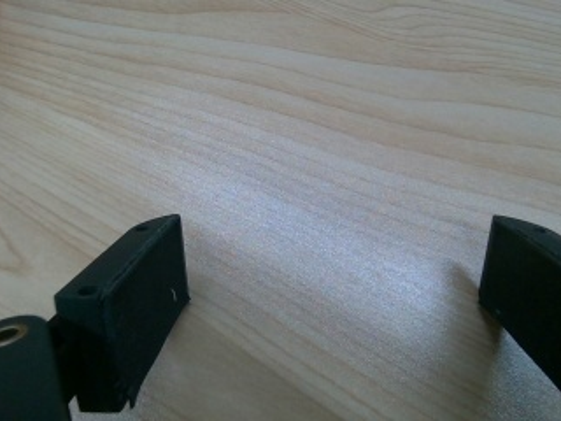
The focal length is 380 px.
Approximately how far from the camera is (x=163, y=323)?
7.9 centimetres

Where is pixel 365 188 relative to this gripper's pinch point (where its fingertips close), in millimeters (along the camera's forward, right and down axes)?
(8, 13, -13)

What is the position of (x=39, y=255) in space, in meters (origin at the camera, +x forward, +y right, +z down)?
(0.114, -0.070, 0.013)

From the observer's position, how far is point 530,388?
0.09m

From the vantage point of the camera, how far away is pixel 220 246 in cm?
11.3

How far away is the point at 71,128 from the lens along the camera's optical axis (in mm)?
137

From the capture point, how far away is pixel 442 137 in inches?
5.01

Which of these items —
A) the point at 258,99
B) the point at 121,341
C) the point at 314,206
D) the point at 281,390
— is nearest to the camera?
the point at 121,341

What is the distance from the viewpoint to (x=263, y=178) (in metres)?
0.12

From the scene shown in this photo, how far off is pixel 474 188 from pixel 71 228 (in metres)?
0.12

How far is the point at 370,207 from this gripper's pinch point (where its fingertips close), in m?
0.02

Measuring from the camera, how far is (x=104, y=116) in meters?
0.14

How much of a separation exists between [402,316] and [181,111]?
101mm

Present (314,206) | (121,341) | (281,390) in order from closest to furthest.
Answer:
(121,341)
(281,390)
(314,206)

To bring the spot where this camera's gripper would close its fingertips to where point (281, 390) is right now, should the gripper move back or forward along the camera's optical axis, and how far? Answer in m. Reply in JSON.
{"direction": "back", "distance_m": 0.018}

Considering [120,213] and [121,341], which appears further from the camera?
[120,213]

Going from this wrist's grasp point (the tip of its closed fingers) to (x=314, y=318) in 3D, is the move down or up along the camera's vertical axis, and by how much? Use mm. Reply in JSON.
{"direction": "down", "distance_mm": 22}

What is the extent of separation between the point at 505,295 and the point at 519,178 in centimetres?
5.8

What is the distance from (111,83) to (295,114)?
0.07 metres

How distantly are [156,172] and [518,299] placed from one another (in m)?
0.11

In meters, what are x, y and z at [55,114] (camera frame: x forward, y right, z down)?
(0.140, -0.081, -0.034)

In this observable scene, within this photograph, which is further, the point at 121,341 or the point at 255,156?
the point at 255,156

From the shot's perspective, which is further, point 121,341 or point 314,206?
point 314,206

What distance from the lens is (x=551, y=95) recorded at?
0.440ft

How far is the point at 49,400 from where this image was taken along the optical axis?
4.6cm

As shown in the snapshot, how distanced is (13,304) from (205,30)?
12.1 centimetres

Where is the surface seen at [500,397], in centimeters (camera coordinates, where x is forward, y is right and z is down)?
(9.0, 5.4, 4.5)
